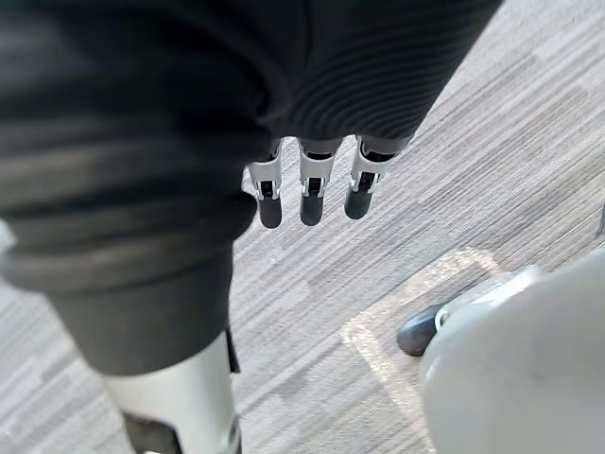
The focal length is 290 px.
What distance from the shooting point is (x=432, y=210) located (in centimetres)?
54.5

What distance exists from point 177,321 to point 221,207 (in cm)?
2.4

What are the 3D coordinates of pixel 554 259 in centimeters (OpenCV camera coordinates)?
(43.7, 3.4, 47.6)

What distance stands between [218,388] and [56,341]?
1015 mm

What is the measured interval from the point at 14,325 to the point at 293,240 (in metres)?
0.943

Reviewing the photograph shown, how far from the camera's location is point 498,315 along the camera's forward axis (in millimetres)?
190

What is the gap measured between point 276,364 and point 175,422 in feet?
1.862

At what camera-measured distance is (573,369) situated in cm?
15.0

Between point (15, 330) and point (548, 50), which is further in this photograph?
point (15, 330)

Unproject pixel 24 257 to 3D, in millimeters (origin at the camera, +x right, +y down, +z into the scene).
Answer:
(-42, 3, 44)

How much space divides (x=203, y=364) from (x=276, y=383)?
58.0 centimetres

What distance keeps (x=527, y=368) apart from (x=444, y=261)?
37.8cm

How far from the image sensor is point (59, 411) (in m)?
0.754

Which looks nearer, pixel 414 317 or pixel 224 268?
pixel 224 268

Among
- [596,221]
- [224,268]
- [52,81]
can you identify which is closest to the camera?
[52,81]

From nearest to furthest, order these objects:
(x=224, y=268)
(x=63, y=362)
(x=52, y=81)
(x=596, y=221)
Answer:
(x=52, y=81)
(x=224, y=268)
(x=596, y=221)
(x=63, y=362)

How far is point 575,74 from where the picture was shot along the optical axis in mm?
513

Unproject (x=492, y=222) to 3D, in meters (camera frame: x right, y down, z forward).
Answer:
(0.355, -0.030, 0.512)

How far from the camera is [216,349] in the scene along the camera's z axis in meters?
0.066

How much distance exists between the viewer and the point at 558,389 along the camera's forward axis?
15.7 cm

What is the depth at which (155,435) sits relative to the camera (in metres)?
0.062

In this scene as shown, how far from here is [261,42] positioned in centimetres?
4.2

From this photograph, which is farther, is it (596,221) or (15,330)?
(15,330)
